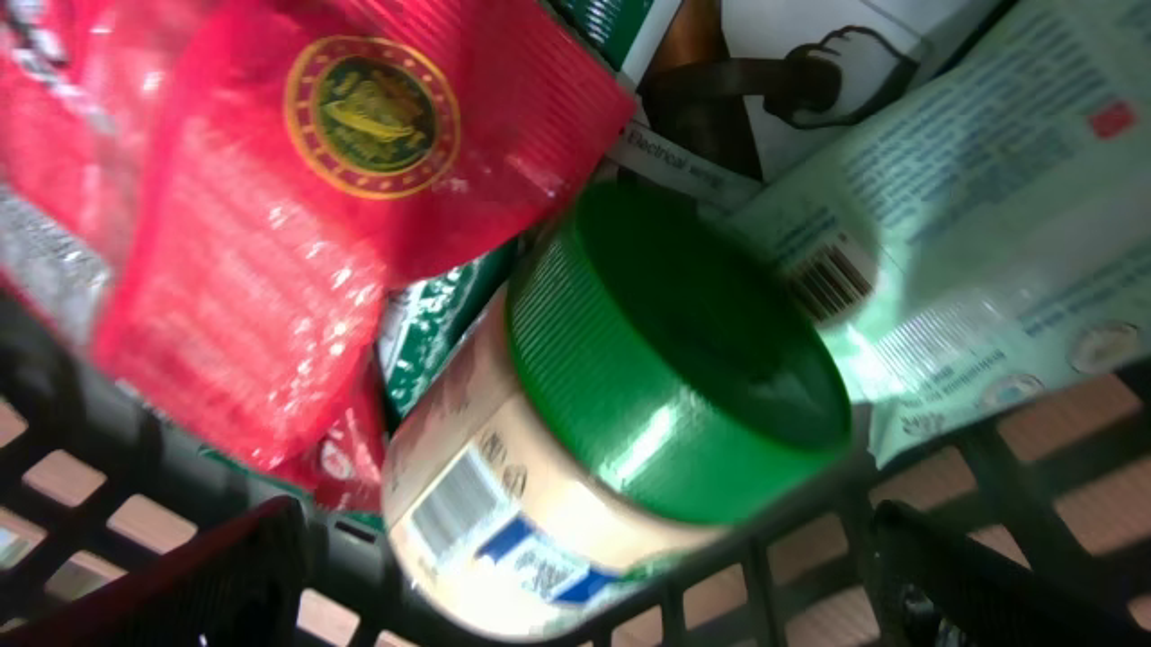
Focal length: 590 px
If this photo were turned upside down, which would then appear higher in it: the thin red crinkly packet seen at 382,128 or the green ribbed lid seen at 680,380?
the green ribbed lid

To move the thin red crinkly packet seen at 382,128 toward the frame edge it is already nearest, should the wrist yaw right or left?
right

If some code reports x(the barcode seen at 464,504) < x(the green ribbed lid seen at 680,380) for this photo, which way across the image, left or right, does its x-axis run?
right

Suppose a caption reads 'the green ribbed lid seen at 680,380 appears on the right side of the barcode seen at 464,504'. Is the caption in error?
no

If the goal is to get the thin red crinkly packet seen at 382,128 nearer the photo's vertical midline, should I tap its left or right side?
left

If the picture were mirrored top-to-bottom, would the green ribbed lid seen at 680,380 then sit nearer the top edge than the barcode seen at 464,504?
no

